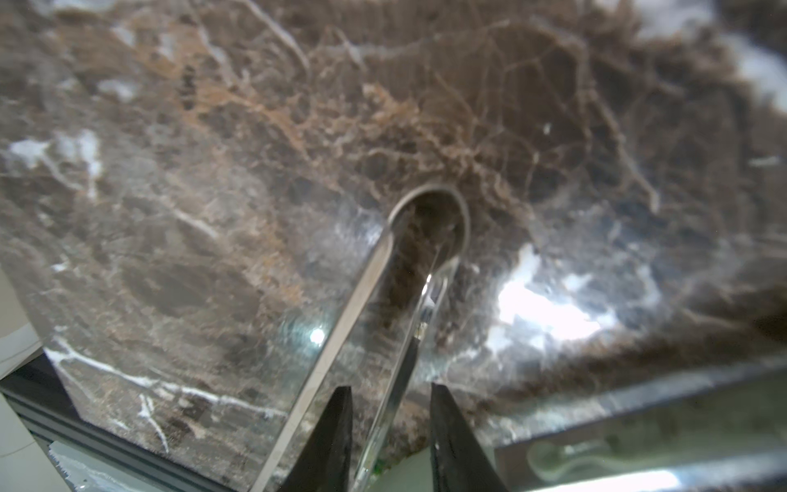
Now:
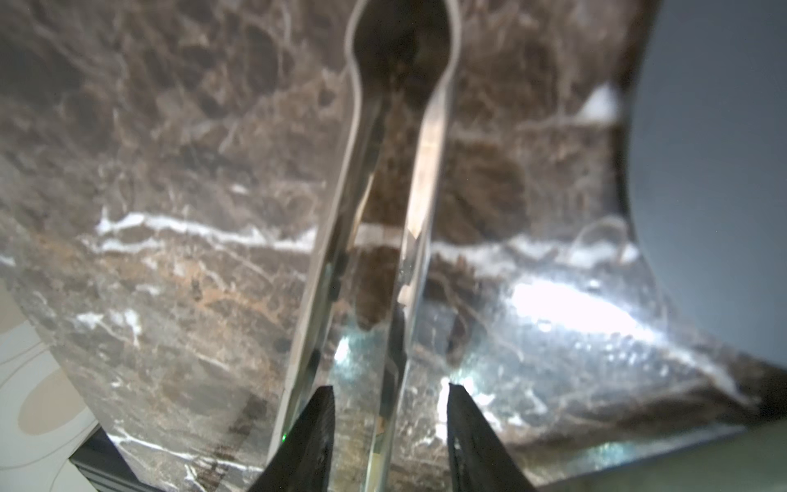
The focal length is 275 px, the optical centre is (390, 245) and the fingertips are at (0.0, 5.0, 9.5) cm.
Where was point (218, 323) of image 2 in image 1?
[213, 152]
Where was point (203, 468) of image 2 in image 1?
[163, 399]
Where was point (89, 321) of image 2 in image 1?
[29, 155]
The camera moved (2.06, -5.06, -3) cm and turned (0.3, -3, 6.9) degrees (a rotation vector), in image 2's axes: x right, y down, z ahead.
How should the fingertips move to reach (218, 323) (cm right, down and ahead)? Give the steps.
Match in image 1: (213, 152)
Lens distortion: small
Corrected for the turn = (213, 152) rotated by (-0.3, 3, -6.9) degrees = (224, 177)
Disparity in y = 177 - 323 = -146 px
Pixels from centre = 177 - 245 = -68 px
Depth = (focal length · move down - pixels from centre · move ahead) / disparity = (275 · (-5.06) - (-68) · (-3)) / (-146) = (-1391.5 - 204) / (-146) = -1595.5 / (-146) = 10.9 cm
Right of the camera ≈ -6.8 cm
Down from the camera ≈ 2.9 cm
Offset = (right, down, depth) - fingertips = (-6.8, 2.9, 10.9) - (0.0, 5.0, 9.5) = (-6.8, -2.1, 1.4) cm
Would closing now pinch that exact spot? no
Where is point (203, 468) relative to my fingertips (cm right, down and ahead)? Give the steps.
Match in image 1: (163, 399)
Lens distortion: small, but non-square pixels can throw off triangulation
Depth ≈ 20.3 cm
Right of the camera ≈ -13.9 cm
Down from the camera ≈ 15.4 cm
Offset = (right, down, depth) - fingertips = (-13.9, 15.4, 20.3) - (0.0, 5.0, 9.5) = (-13.9, 10.4, 10.8) cm
Would closing now pinch that exact spot? no
